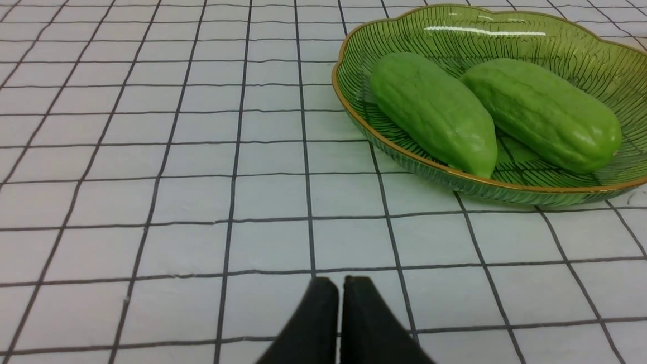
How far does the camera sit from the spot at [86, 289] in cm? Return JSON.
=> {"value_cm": 26.3}
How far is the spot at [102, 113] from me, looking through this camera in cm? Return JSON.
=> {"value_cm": 38.3}
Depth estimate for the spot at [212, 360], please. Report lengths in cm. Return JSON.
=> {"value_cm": 23.4}
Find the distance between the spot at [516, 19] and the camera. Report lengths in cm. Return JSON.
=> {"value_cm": 43.6}
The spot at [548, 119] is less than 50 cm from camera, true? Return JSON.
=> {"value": true}
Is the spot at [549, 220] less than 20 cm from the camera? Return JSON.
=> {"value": false}
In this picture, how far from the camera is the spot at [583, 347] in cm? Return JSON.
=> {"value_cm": 24.4}
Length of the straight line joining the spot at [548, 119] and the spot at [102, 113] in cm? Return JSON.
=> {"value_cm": 31.6}
